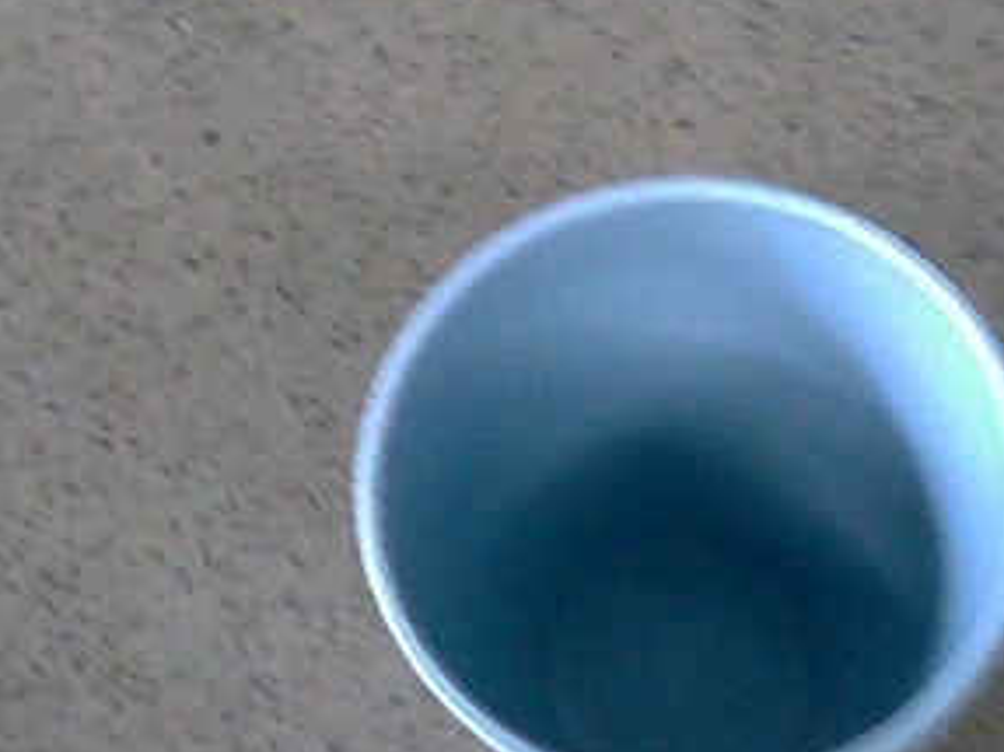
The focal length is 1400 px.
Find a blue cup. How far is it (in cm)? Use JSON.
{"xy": [704, 459], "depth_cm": 23.1}
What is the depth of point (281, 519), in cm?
27.6
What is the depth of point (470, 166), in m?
0.304
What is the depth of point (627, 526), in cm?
25.2
